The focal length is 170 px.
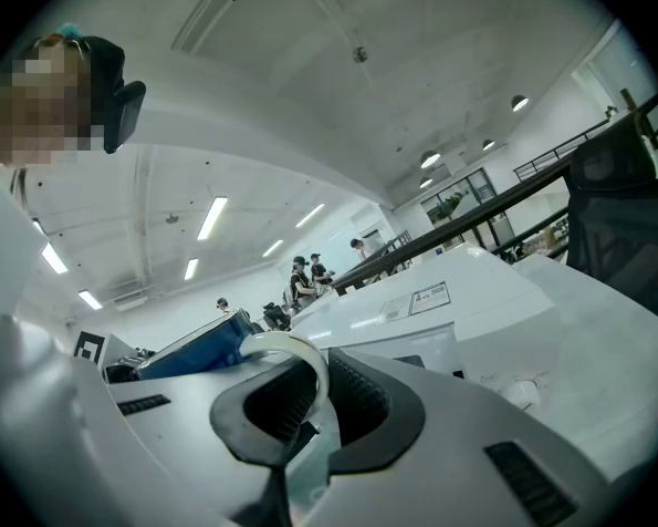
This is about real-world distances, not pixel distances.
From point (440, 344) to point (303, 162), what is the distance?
1799 millimetres

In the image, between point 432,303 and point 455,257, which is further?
point 455,257

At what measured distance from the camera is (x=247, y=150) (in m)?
1.031

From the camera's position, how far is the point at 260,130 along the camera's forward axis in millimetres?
1015

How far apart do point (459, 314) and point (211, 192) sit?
12.748 feet

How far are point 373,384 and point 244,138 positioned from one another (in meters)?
1.413

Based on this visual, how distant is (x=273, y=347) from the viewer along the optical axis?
0.295 ft

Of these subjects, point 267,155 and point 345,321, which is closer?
point 345,321

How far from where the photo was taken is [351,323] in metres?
0.239

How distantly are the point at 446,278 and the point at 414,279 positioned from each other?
75 millimetres

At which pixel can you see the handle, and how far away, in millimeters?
(312, 357), 91 millimeters

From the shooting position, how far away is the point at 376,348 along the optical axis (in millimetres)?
161

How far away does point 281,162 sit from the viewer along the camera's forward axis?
4.451 feet

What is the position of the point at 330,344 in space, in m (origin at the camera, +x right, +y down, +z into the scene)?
(0.002, 0.105, 0.203)

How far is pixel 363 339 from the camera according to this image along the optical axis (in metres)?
0.173

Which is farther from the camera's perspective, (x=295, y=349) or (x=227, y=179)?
(x=227, y=179)

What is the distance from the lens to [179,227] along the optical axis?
2896mm

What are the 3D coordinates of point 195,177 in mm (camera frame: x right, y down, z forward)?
(-2347, -1520, 2272)
